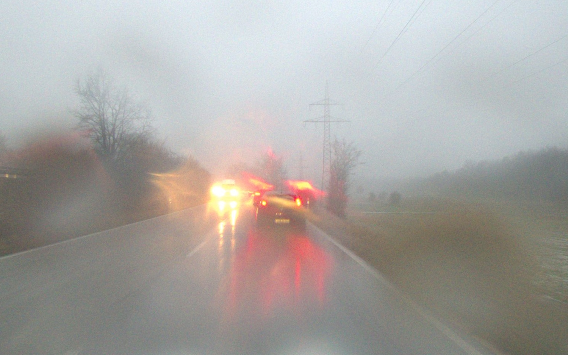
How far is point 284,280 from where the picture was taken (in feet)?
63.4

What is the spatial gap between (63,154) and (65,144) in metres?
1.17

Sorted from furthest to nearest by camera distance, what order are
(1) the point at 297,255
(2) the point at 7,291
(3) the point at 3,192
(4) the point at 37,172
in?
(4) the point at 37,172
(3) the point at 3,192
(1) the point at 297,255
(2) the point at 7,291

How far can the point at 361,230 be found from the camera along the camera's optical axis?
21418 millimetres

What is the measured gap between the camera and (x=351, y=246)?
671 inches

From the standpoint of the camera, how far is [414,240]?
48.4 ft

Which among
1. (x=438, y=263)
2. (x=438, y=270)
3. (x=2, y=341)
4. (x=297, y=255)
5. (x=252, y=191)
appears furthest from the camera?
(x=252, y=191)

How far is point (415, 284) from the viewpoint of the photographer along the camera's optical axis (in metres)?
10.1

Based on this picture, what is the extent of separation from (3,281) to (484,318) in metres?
7.55

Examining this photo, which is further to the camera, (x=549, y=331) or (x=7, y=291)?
(x=7, y=291)

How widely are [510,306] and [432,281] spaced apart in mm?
1982

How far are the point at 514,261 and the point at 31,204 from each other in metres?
34.0

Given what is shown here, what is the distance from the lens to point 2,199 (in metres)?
39.9

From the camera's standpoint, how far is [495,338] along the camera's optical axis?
6.54 metres

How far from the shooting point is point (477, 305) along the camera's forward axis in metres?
8.28

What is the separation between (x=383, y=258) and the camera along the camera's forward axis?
13.6 meters

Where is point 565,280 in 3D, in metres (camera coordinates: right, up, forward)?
(14.71, -5.15, 31.89)

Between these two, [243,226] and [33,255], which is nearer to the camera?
[33,255]

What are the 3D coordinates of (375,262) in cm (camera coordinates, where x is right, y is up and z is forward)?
(201, -178, 1342)

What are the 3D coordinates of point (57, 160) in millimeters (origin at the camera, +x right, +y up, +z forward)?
(-28916, 2127, 78069)

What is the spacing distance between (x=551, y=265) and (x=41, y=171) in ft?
204

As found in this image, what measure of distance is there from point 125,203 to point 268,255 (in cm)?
3834

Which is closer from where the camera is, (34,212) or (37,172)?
(34,212)
